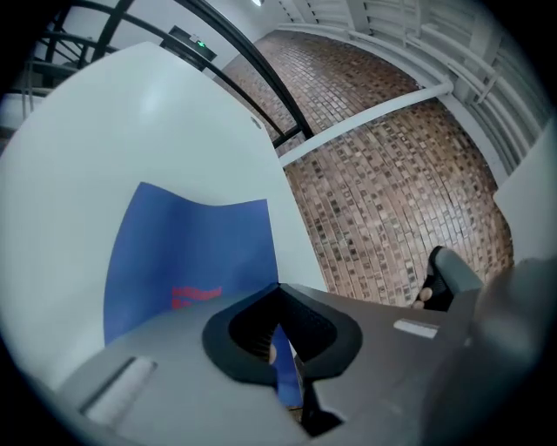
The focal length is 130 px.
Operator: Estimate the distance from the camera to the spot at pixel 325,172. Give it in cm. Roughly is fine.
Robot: approx. 106 centimeters
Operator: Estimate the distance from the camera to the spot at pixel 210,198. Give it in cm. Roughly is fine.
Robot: approx. 18 centimeters
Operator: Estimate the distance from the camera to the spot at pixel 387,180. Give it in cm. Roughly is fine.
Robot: approx. 81 centimeters
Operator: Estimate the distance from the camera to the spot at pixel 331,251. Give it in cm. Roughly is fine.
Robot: approx. 100 centimeters
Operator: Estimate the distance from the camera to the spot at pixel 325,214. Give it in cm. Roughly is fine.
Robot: approx. 104 centimeters
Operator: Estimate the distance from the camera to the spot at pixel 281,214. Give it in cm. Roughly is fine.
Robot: approx. 34 centimeters
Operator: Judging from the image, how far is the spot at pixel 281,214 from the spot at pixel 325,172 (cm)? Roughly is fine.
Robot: approx. 91 centimeters
